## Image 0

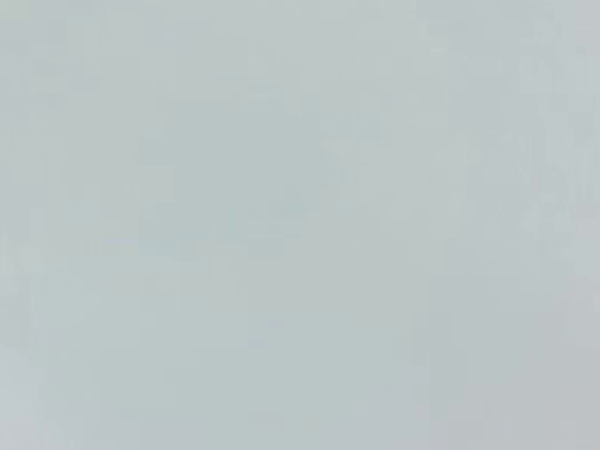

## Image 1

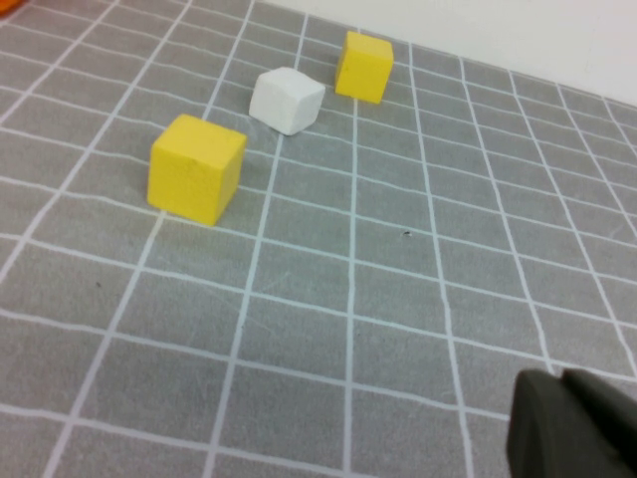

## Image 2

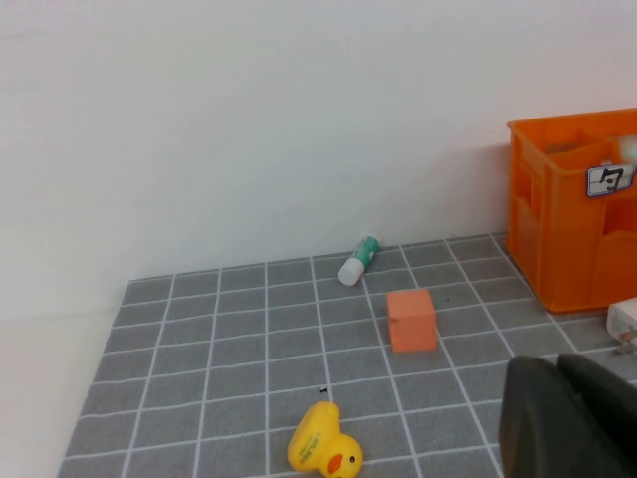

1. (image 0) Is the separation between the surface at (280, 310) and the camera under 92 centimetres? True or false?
True.
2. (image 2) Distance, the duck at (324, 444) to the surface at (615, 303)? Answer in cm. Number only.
29.7
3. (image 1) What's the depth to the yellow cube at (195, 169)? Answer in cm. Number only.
27.8
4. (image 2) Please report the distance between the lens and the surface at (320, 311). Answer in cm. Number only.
57.0
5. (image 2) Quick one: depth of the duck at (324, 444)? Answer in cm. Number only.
37.6
